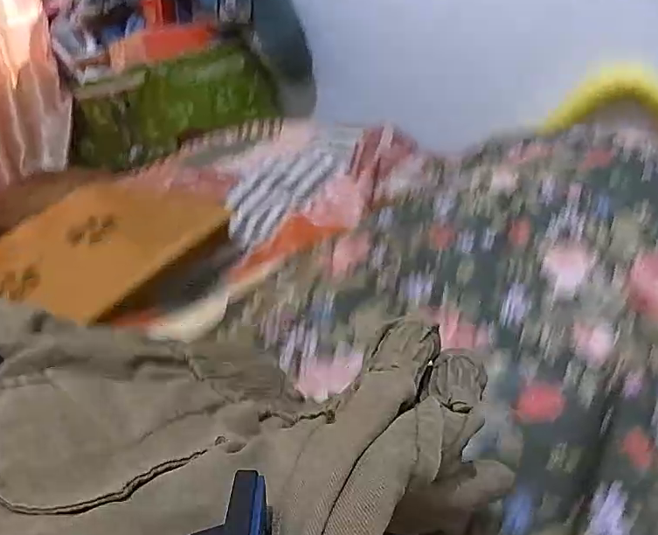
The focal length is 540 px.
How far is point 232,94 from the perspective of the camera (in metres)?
1.433

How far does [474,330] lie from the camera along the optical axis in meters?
0.346

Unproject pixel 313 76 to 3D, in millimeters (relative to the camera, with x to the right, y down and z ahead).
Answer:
(-40, -574, 1543)

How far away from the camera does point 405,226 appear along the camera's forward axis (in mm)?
485

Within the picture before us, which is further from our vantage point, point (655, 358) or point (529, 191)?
point (529, 191)

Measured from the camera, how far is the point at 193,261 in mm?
618

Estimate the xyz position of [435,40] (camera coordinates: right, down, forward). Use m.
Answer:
(0.278, -0.595, 1.296)

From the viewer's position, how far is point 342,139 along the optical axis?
0.878 metres

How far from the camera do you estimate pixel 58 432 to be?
0.153m

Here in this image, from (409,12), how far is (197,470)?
4.547ft

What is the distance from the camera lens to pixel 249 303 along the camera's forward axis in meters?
0.478

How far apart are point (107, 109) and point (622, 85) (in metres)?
1.330

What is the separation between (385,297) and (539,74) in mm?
1049

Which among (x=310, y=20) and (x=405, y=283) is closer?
(x=405, y=283)

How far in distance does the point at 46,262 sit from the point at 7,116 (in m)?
1.027

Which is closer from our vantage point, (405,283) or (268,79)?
(405,283)

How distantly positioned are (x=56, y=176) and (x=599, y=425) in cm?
117.2

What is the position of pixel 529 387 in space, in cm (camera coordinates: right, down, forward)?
(12.1, 6.8, 30.2)

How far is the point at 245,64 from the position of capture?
1.454 metres

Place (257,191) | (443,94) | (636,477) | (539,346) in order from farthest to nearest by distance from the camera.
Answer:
(443,94) > (257,191) > (539,346) > (636,477)

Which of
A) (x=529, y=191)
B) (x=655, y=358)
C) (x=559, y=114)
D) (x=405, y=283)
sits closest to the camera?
(x=655, y=358)

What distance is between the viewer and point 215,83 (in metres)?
1.377

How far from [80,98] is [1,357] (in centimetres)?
149.4
